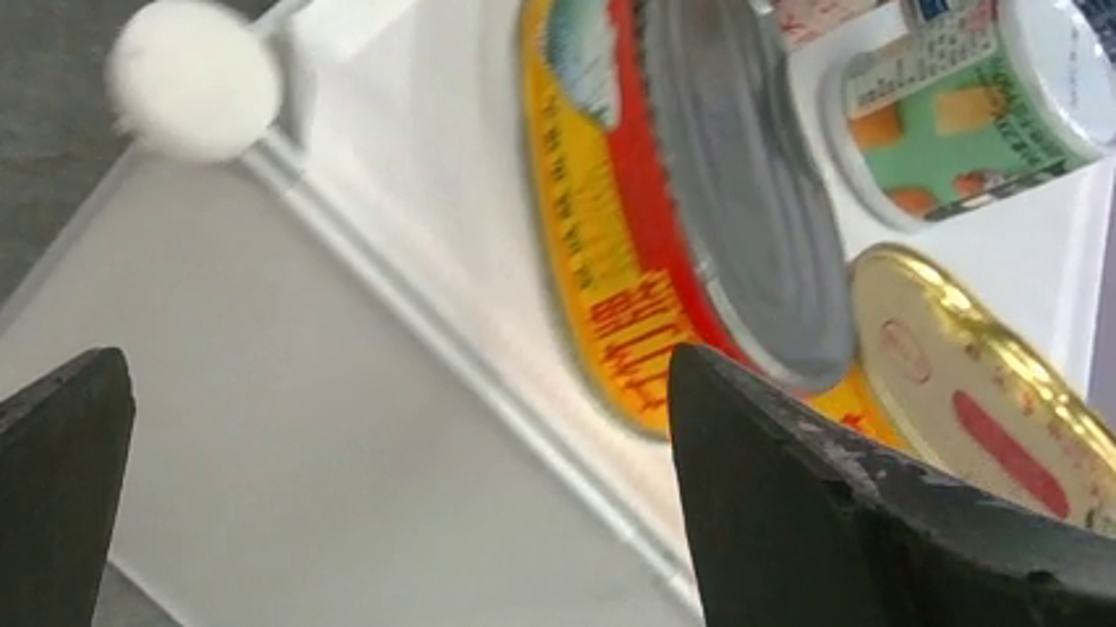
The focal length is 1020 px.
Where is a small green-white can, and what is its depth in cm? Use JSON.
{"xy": [1002, 97], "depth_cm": 31.2}
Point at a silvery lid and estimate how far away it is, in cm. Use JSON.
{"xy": [756, 220], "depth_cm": 24.1}
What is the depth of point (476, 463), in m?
0.249
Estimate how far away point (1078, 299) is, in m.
0.411
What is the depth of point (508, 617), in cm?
29.5
